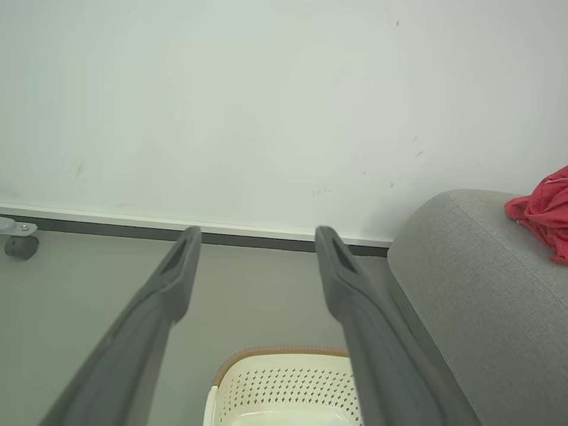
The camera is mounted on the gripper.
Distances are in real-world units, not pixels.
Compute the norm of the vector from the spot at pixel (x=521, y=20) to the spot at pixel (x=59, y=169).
roughly 102.3 cm

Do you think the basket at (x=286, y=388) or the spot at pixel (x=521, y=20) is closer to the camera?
the basket at (x=286, y=388)

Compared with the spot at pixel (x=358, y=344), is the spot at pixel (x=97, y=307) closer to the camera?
no

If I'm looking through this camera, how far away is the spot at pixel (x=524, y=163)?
roughly 81.3 cm

